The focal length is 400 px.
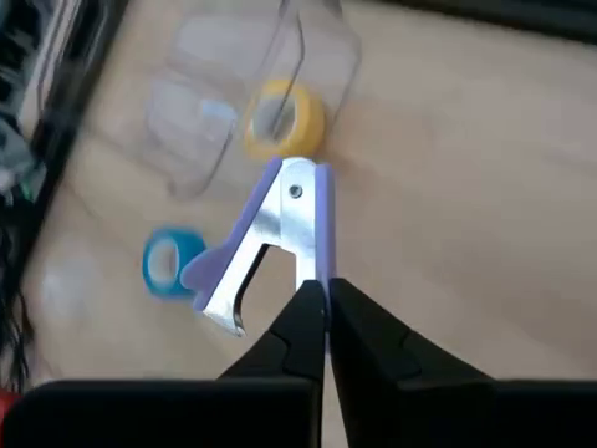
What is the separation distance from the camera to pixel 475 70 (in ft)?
0.850

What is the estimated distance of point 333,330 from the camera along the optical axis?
0.089m

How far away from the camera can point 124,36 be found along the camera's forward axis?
0.476 meters

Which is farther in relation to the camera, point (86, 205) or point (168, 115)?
point (86, 205)

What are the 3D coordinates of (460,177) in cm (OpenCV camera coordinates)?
(10.2, -2.9, 25.6)

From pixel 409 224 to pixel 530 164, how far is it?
0.077 meters

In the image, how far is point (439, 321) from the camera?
25.2 cm

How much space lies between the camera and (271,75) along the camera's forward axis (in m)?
0.347

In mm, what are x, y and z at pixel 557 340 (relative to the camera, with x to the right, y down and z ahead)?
(140, 63, 220)

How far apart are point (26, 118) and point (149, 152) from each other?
30.4cm

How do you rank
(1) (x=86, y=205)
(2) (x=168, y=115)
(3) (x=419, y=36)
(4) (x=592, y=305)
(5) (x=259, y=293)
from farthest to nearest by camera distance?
(1) (x=86, y=205), (2) (x=168, y=115), (5) (x=259, y=293), (3) (x=419, y=36), (4) (x=592, y=305)

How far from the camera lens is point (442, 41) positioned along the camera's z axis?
27.2 cm

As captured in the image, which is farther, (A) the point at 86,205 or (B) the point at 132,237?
(A) the point at 86,205

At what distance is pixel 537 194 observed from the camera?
23.3 centimetres

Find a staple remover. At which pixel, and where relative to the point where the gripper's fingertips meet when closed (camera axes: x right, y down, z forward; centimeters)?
(271,237), offset (-1.4, -1.5, 0.8)

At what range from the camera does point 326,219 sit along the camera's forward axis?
0.377ft

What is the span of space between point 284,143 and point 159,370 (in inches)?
9.68

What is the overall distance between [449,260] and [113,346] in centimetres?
35.0
